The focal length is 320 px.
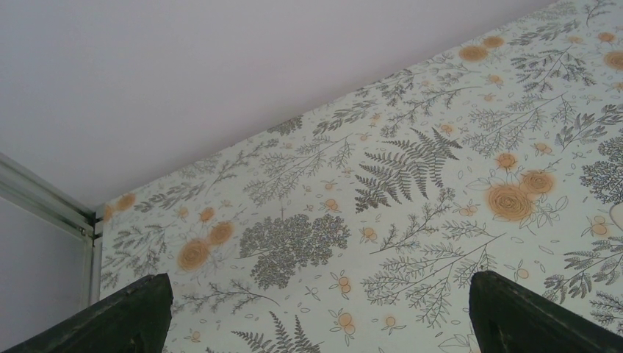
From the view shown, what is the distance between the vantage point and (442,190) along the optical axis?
0.363m

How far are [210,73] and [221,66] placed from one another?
0.66 inches

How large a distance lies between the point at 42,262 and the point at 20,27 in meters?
0.269

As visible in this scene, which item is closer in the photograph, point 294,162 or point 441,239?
point 441,239

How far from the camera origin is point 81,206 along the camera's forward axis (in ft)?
1.551

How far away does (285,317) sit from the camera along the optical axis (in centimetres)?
31.8

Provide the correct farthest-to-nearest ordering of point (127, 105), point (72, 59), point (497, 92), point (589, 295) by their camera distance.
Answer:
point (497, 92)
point (127, 105)
point (72, 59)
point (589, 295)

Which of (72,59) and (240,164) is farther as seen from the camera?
(240,164)

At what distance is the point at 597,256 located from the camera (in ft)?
0.948

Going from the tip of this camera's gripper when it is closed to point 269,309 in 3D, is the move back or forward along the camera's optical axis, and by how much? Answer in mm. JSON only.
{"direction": "forward", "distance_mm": 231}

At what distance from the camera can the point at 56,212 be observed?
1.427 ft

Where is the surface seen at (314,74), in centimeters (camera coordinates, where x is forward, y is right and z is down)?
(46.9, 0.3, -14.9)

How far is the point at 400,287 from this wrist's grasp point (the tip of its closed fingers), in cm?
24.3

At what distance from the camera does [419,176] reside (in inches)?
14.94

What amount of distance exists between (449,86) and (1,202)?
59.2cm

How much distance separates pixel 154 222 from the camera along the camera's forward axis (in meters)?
0.427

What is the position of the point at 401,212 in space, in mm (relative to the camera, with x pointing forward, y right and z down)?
(358, 100, 41)

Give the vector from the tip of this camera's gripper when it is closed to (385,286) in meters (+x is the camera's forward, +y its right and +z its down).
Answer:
(0.219, 0.070, 0.075)

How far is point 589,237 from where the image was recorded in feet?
0.983

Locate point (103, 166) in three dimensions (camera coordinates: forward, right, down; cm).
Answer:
(44.6, -29.6, -1.3)

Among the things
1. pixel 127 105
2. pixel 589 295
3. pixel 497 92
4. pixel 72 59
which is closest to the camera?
pixel 589 295

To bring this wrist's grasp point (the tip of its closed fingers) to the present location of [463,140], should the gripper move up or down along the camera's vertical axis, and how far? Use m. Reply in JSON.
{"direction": "up", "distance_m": 0.078}

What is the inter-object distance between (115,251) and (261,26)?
1.133ft

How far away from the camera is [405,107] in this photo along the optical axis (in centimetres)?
45.0

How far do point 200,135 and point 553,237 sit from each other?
1.472 ft

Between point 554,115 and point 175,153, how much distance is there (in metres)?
0.513

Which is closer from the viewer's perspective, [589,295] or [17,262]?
[589,295]
